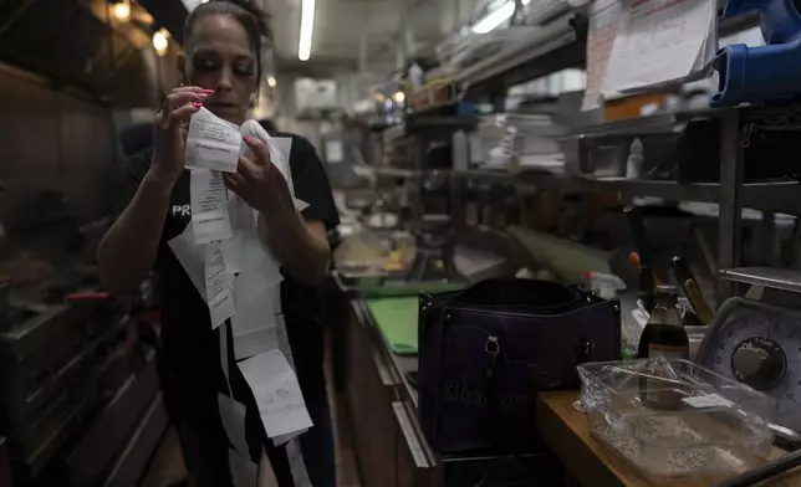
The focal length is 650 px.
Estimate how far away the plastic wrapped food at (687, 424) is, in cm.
94.9
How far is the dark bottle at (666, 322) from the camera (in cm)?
115.5
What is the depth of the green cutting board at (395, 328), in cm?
219.7
